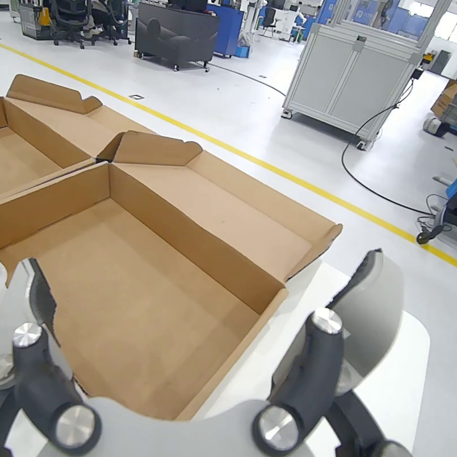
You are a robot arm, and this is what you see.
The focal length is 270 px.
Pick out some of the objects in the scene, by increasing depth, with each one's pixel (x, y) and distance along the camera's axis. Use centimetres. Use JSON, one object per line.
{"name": "blue cabinet", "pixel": [231, 19], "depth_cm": 398.2}
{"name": "black office chair", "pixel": [268, 21], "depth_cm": 617.8}

